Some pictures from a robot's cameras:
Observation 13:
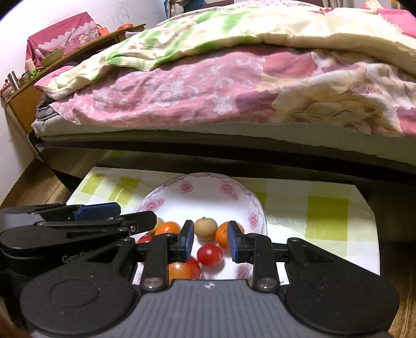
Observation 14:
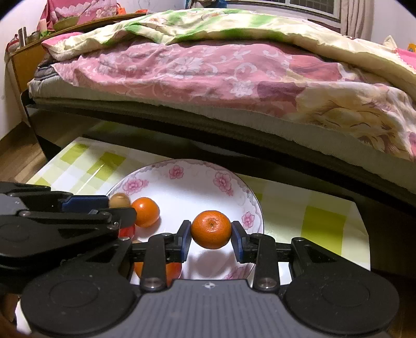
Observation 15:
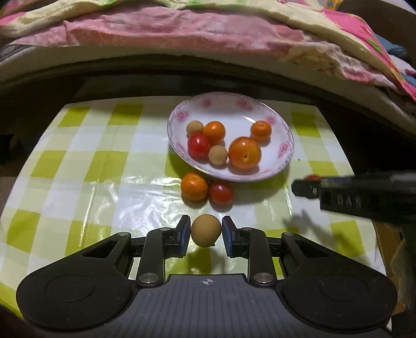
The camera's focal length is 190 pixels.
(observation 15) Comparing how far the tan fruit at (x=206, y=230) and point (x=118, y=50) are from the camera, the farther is point (x=118, y=50).
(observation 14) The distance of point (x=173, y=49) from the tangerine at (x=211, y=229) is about 23.7 cm.
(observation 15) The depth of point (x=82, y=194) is 21.4 cm.
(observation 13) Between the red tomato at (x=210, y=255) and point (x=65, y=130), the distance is 50.0 cm.
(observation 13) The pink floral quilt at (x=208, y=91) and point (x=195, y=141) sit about 8.9 cm from each other.
